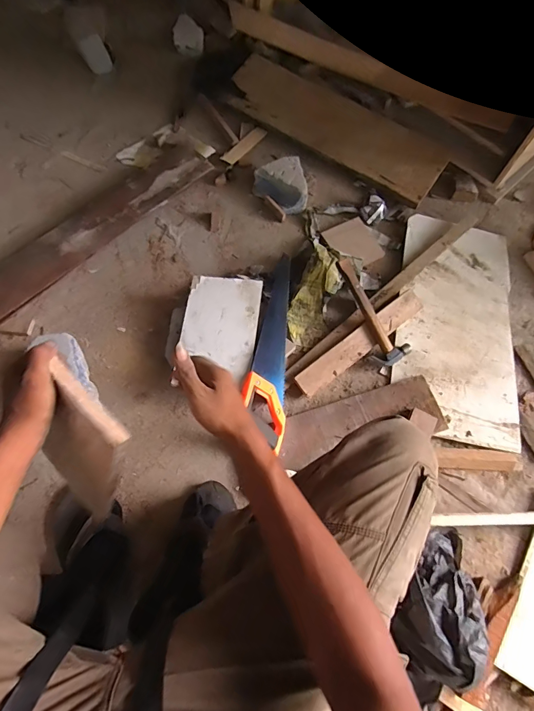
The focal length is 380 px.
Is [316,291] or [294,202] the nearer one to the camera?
[316,291]

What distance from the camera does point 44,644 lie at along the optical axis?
1.248 ft

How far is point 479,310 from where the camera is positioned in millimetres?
898

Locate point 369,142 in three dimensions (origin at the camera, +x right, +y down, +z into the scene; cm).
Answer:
(28.8, -60.0, 107.7)

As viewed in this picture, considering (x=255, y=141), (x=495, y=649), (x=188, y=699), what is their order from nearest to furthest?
(x=188, y=699) < (x=495, y=649) < (x=255, y=141)

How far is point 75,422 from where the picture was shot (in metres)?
0.44

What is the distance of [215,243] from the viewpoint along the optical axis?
952 millimetres

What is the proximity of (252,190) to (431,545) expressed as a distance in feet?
2.96

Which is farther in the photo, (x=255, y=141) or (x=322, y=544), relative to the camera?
(x=255, y=141)

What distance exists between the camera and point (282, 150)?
3.462ft

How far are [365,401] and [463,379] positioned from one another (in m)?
0.23

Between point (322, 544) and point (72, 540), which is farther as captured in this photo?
point (72, 540)

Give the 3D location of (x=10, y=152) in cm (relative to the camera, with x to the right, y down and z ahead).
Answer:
(-69.8, -55.2, 104.1)

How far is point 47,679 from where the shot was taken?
0.35 meters

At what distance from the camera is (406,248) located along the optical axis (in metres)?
0.93

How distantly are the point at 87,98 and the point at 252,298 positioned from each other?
877mm

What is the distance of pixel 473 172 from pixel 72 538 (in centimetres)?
126.7

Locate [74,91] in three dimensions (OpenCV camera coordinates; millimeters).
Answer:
(-615, -843, 1223)

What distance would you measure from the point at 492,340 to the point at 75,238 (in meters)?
0.99

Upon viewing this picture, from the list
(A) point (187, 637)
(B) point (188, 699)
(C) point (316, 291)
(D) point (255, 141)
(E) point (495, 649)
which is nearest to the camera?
(B) point (188, 699)

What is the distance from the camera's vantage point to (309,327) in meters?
0.86

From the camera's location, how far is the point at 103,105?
3.651 feet

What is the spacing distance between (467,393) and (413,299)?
9.16 inches
